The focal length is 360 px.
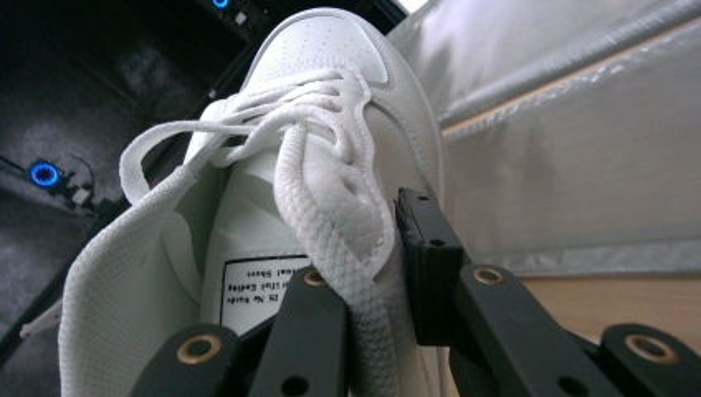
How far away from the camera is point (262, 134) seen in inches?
5.28

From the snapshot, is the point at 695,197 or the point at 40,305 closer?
the point at 695,197

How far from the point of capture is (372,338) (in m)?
0.07

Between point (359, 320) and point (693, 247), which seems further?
point (693, 247)

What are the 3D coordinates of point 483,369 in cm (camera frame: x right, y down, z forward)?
(2.5, 3.2, 6.6)

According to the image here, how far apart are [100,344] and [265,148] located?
0.273 feet

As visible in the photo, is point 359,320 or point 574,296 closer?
point 359,320

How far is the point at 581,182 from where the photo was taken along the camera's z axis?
353 mm

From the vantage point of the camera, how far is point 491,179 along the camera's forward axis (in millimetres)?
459

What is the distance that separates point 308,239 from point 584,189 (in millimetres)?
359

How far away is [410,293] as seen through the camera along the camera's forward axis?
0.08m

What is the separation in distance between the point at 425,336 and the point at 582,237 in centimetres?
30.8

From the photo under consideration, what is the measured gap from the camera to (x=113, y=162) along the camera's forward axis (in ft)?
3.89

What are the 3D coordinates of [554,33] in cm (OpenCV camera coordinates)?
(28.1, -22.5, 48.9)

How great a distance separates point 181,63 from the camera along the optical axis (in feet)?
4.46

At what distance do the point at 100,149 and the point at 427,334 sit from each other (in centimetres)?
138.7

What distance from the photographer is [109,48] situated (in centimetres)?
122.9

